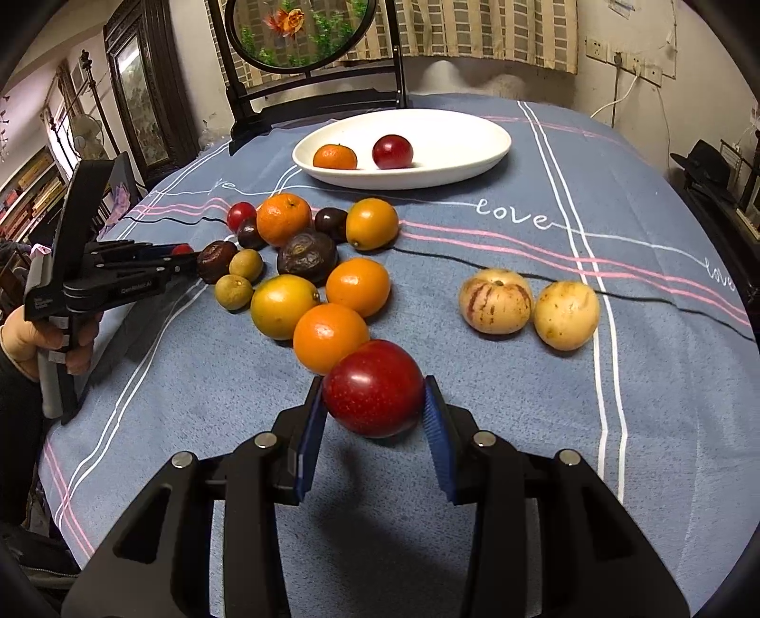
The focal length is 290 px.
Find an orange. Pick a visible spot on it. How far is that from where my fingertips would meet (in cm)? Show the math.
Where the fingertips would meet: at (378, 390), depth ≈ 12.9 cm
Orange: at (331, 331), depth ≈ 13.4 cm
Forward = object depth − fingertip depth = 13.4 − 12.9 = 0.5 cm
Right of the fingertips ≈ -2.2 cm
Down from the fingertips ≈ -2.7 cm
Total distance = √(forward² + right² + down²) = √(0.5² + (-2.2)² + (-2.7)²) = 3.5 cm
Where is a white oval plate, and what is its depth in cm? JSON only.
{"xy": [455, 147], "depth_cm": 31.3}
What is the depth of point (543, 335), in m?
0.136
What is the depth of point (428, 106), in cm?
44.7
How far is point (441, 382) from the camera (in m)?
0.141
